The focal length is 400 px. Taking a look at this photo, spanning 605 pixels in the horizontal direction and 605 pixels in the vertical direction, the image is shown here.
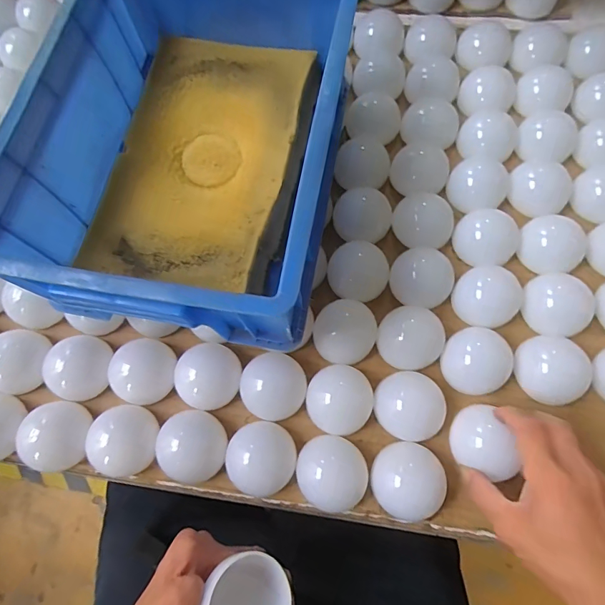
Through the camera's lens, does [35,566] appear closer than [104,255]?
No

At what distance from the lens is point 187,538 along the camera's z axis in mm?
301

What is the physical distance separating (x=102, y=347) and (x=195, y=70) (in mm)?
312

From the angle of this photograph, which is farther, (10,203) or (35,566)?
(35,566)

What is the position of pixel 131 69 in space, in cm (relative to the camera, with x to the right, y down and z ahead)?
(-19.5, -26.7, 46.1)

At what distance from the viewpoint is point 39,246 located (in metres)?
0.363

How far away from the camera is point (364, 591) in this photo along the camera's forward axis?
1.331 feet

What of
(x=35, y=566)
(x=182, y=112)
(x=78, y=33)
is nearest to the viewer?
(x=78, y=33)

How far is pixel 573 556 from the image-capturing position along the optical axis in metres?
0.268

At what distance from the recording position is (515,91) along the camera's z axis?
49.7cm

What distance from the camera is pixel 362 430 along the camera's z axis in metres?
0.392

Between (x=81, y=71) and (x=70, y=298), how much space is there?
0.759ft

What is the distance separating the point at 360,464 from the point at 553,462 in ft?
0.509

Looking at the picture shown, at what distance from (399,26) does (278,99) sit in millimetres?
246

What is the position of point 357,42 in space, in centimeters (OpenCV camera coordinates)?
(7.5, -35.1, 54.3)

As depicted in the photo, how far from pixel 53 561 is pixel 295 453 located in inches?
43.68

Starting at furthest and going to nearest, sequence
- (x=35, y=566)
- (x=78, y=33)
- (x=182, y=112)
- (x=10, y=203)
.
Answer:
(x=35, y=566)
(x=182, y=112)
(x=78, y=33)
(x=10, y=203)

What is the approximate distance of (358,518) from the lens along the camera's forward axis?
0.372 meters

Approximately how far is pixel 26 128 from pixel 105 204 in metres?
0.082

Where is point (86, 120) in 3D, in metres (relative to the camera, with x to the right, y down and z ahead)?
(-0.213, -0.180, 0.398)

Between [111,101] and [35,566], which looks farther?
[35,566]

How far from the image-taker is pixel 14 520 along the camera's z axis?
3.562ft

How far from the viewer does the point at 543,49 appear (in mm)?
515
